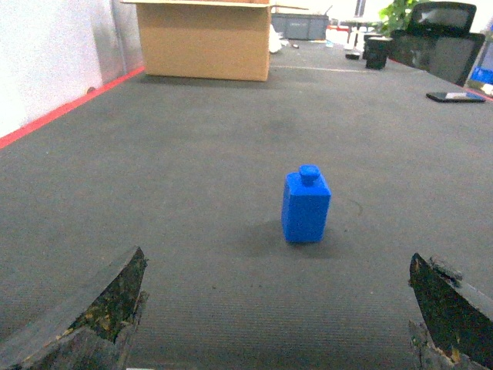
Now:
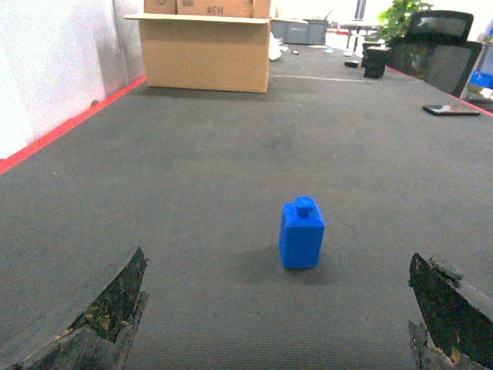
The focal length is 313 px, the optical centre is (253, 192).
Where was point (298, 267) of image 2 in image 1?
[301, 241]
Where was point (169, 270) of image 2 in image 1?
[165, 244]
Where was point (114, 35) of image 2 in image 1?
[111, 21]
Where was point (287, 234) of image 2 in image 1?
[290, 205]
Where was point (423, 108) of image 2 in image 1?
[427, 95]
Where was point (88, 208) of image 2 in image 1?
[81, 185]
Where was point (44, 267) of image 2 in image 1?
[32, 240]
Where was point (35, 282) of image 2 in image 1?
[22, 255]
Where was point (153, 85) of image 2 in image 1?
[151, 74]
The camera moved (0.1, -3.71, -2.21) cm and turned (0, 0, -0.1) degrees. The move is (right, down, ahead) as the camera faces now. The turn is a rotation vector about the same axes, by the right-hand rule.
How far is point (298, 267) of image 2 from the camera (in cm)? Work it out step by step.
Match in image 1: (301, 241)
Lens distortion: small
Without the rotation = (301, 241) rotated by (0, 0, 0.1) degrees = (301, 241)
Parallax in y = 241 - 267 = -26 px
Pixels from centre = 241 - 192 = 49 px
Depth = (focal length * move down - pixels from centre * move ahead) / parallax = (313 * (-3.71) - 49 * (-2.21)) / (-26) = (-1161.23 - (-108.29)) / (-26) = -1052.94 / (-26) = 40.5 cm
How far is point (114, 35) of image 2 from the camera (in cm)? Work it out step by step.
Match in image 1: (111, 21)
Lens distortion: small
Without the rotation = (111, 21) rotated by (0, 0, 0.1) degrees = (111, 21)
Parallax in y = 21 - 35 = -14 px
Pixels from centre = 21 - 192 = -171 px
Depth = (focal length * move down - pixels from centre * move ahead) / parallax = (313 * (-3.71) - (-171) * (-2.21)) / (-14) = (-1161.23 - 377.91) / (-14) = -1539.14 / (-14) = 109.9 cm
